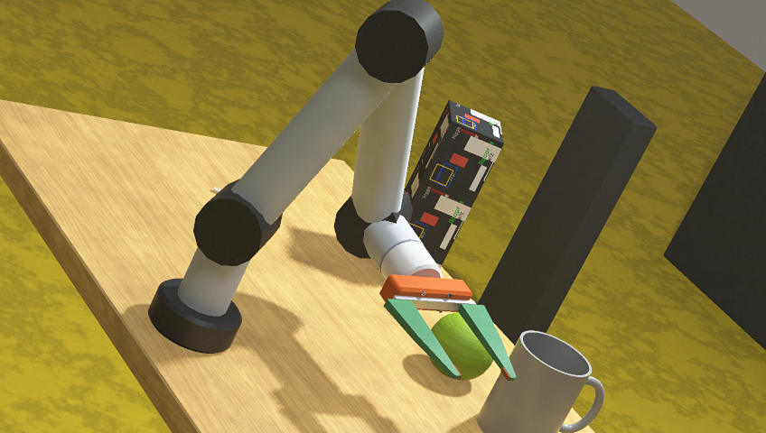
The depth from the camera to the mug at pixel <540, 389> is one hundred ninety-six centimetres.
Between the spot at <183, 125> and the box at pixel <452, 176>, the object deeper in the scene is the spot at <183, 125>.
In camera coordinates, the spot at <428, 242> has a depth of two hundred twenty-five centimetres.
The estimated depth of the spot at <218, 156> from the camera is two hundred thirty-six centimetres.
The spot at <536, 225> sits three hundred forty-seven centimetres from the camera.
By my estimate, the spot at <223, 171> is two hundred thirty-two centimetres from the camera.
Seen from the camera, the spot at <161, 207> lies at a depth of two hundred fifteen centimetres.
